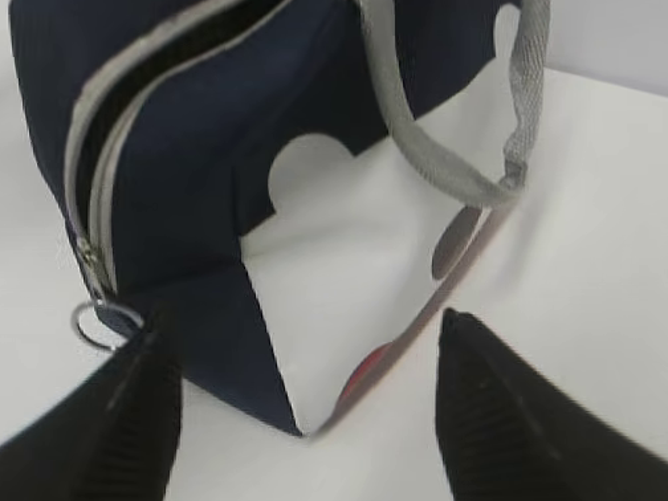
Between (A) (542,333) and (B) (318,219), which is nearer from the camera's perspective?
(B) (318,219)

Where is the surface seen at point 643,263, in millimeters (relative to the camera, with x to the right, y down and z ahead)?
(175, 7, 377)

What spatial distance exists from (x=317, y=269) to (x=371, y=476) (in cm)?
10.2

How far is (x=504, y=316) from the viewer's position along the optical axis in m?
0.356

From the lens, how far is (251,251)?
9.68 inches

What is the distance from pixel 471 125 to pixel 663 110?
255mm

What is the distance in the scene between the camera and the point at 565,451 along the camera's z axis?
0.253 feet

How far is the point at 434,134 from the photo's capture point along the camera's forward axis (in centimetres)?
28.3

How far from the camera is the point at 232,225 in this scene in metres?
0.237

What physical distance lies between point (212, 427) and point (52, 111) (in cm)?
17.2

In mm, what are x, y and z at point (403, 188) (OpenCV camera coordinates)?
(30, -26, 278)

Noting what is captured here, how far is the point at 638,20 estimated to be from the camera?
480 millimetres

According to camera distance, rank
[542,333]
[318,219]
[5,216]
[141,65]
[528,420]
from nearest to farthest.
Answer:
1. [528,420]
2. [141,65]
3. [318,219]
4. [542,333]
5. [5,216]

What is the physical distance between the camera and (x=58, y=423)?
8.2cm

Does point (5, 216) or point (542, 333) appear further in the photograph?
point (5, 216)

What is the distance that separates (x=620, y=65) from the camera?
1.665 ft

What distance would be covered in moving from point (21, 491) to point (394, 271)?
231 millimetres

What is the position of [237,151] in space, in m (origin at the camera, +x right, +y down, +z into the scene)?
(-0.033, -0.034, 0.218)

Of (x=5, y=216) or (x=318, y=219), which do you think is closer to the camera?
(x=318, y=219)

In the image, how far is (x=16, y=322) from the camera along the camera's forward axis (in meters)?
0.371

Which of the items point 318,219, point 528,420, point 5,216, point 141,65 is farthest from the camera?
point 5,216

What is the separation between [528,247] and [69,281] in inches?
10.86

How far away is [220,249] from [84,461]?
0.560 feet
